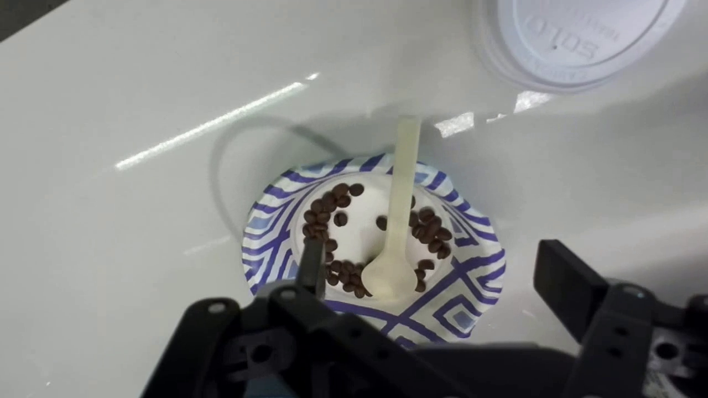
> I'd like the distance from the camera to the spot at pixel <499, 58>. Tell me briefly.
Its depth is about 19.2cm.
> Which is farther out, the spot at pixel <487, 251> or the patterned bowl located at <462, 283>? Tell me briefly.
The farther one is the patterned bowl located at <462, 283>.
> Is the spot at pixel <426, 119> nearer to the point the photo was taken from than the cup lid located at <586, 36>? True or false?
false
> 50cm — is the spot at pixel <45, 65> closer than that to the camera? True or false?
true
> What's the camera's distance to the spot at pixel <548, 232>? Tell me briefly.
Looks like 25.3cm.
> What distance separates the spot at pixel <656, 287> from the camera? Tell me briefly.
The spot at pixel <656, 287> sits about 26.4cm away.
> Now find how far the cup lid located at <586, 36> is from the spot at pixel <40, 152>. Tell me briefly.
Estimated: 31.9cm.
